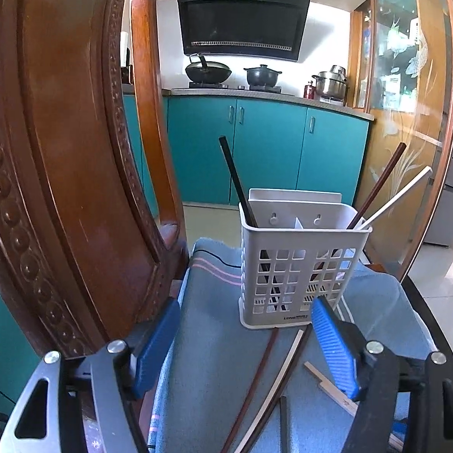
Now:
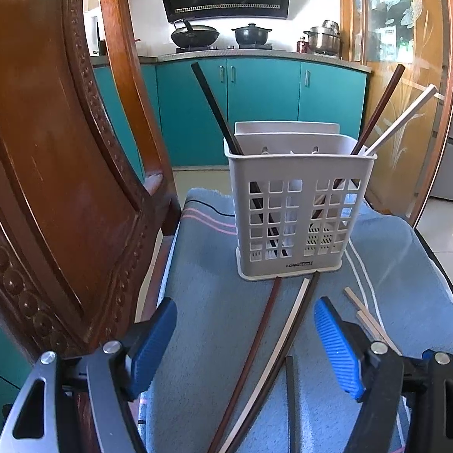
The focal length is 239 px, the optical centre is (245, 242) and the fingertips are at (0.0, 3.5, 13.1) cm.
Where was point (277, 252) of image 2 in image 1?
[277, 306]
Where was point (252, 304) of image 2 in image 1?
[252, 349]
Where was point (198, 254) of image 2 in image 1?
[206, 303]
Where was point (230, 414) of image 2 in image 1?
[230, 443]
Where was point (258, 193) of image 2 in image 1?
[266, 259]
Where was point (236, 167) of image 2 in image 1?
[250, 237]
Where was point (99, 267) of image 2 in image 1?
[126, 312]
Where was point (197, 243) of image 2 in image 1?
[205, 293]
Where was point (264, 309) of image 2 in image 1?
[262, 354]
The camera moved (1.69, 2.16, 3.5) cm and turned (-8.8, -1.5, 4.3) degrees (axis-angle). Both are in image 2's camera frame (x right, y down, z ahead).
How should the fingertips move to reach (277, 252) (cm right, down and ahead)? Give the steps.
In image 1: (277, 306)
Lens distortion: too large to triangulate
Depth: about 25.7 cm
Right of the camera: about 3.6 cm
Down from the camera: about 1.1 cm
Offset = (right, down, depth) - fingertips = (3.6, 1.1, 25.7) - (0.0, 3.5, 13.1) = (3.6, -2.4, 12.6) cm
Between the fingers? no
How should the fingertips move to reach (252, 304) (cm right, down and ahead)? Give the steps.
In image 1: (252, 349)
Lens distortion: too large to triangulate
Depth: about 25.0 cm
Right of the camera = (x - centre x) * depth / focal length = (252 - 245) * 25.0 / 239 = 0.7 cm
Down from the camera = (y - centre y) * depth / focal length = (304 - 242) * 25.0 / 239 = 6.5 cm
Offset = (right, down, depth) - fingertips = (0.7, 6.5, 25.0) - (0.0, 3.5, 13.1) = (0.7, 3.0, 11.9) cm
Between the fingers? no
